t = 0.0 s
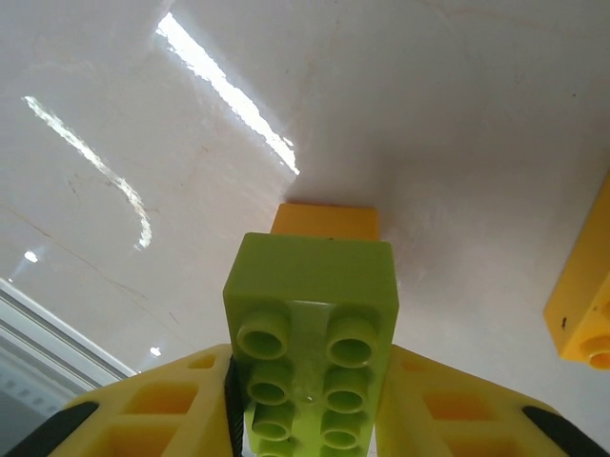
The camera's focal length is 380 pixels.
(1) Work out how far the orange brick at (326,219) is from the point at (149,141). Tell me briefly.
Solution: The distance is about 64 mm.
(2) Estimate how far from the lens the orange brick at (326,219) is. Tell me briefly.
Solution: Its depth is about 116 mm.
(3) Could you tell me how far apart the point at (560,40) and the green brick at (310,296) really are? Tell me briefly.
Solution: 81 mm or so.
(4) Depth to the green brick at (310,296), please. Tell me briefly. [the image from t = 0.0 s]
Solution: About 70 mm from the camera.
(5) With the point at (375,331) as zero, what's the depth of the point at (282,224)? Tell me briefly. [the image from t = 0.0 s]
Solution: About 43 mm further away.
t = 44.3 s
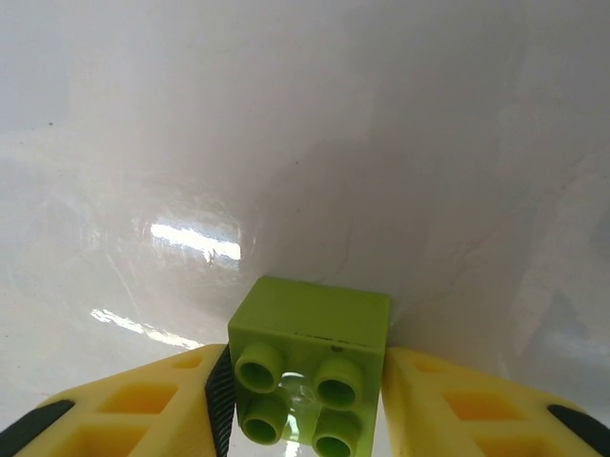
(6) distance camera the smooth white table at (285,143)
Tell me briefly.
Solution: Roughly 76 mm.
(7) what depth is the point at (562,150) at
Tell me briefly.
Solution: It's roughly 63 mm from the lens.
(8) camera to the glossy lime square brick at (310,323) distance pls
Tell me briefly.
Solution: That's 78 mm.
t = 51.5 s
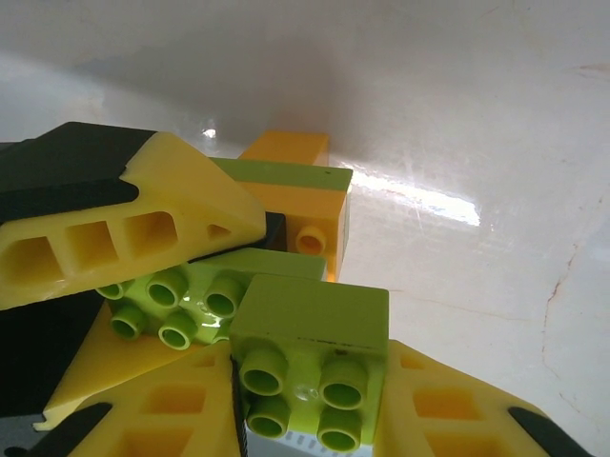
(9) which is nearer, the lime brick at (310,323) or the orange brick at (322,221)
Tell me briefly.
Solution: Going with the lime brick.
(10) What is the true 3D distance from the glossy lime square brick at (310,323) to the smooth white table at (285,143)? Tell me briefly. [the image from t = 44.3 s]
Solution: roughly 38 mm
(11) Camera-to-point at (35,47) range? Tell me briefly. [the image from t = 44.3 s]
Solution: I'd say 82 mm.
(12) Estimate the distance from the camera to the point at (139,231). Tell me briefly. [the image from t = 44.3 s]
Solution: Close to 96 mm.
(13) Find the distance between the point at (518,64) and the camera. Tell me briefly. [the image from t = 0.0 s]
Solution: About 89 mm.
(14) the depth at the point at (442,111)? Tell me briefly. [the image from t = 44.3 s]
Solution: 66 mm or so.
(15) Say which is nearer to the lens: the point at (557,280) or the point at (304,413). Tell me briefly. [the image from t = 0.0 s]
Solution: Going with the point at (304,413).
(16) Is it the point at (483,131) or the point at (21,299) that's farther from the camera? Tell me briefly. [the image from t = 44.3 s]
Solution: The point at (21,299), it's more distant.
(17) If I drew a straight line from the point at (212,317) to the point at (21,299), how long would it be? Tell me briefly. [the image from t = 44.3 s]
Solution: That's roughly 71 mm.
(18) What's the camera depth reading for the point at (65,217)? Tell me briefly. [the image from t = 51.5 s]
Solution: 76 mm.
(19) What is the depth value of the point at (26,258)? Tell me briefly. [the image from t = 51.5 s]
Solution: 79 mm, roughly.
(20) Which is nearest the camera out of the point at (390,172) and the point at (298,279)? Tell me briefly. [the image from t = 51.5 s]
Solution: The point at (298,279) is closest.
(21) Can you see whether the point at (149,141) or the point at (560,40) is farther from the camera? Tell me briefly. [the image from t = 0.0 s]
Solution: Farther: the point at (149,141)
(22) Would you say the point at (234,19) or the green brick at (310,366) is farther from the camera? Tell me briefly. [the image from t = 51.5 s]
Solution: The point at (234,19), it's more distant.
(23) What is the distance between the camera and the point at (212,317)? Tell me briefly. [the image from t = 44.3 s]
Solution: Close to 102 mm.
